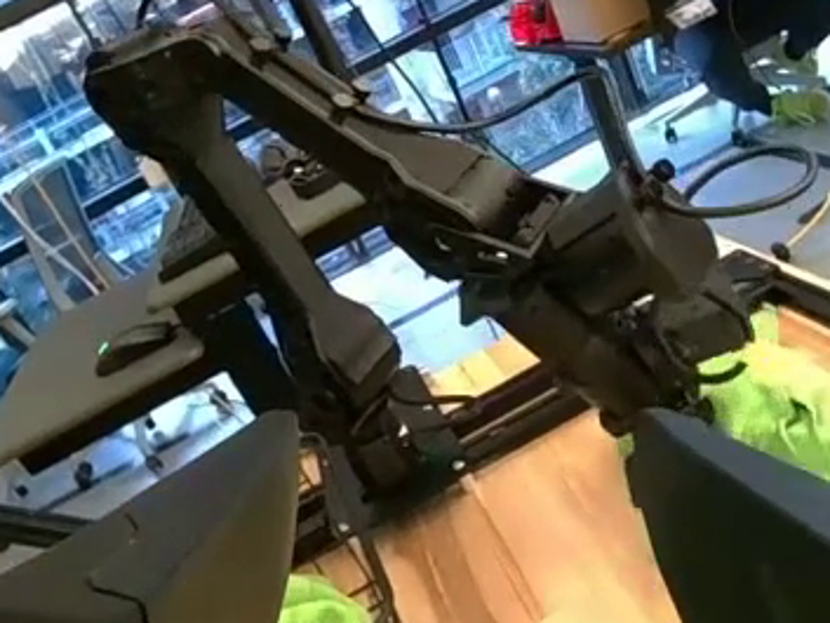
(1) Which vertical way does the arm shift, in its camera's picture, to aim straight at the green cloth at (323, 619)?
Solution: down
(2) how far is the green cloth at (323, 619) off the gripper centerline, left or right in centimeters? Just the number. Positive means right.
Solution: -6.4
(3) What advance is still needed to bring the fingertips level with the green cloth at (323, 619) in centimeters? Just the number.
Solution: 28.0
